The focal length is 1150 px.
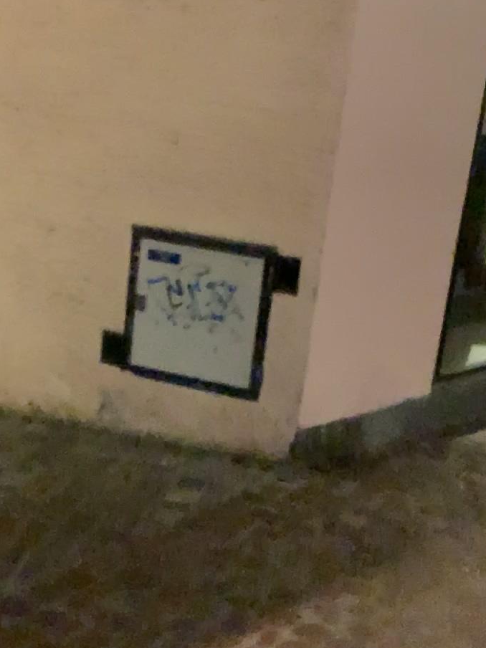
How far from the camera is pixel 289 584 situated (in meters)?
3.09

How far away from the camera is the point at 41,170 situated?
4.11m

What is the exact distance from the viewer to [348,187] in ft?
12.5

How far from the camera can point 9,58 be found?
4061 millimetres

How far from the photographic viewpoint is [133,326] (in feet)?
13.5

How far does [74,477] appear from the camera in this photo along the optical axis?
3735 millimetres

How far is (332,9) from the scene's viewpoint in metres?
3.64

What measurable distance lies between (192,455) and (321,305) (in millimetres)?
709

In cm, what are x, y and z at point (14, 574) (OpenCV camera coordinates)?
(-60, 66, 296)

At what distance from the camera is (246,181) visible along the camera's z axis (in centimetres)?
386

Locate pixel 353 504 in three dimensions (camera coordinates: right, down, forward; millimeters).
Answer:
(361, 589, 3743)

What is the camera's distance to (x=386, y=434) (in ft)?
14.2

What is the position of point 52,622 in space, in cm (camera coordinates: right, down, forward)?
(-46, 72, 272)
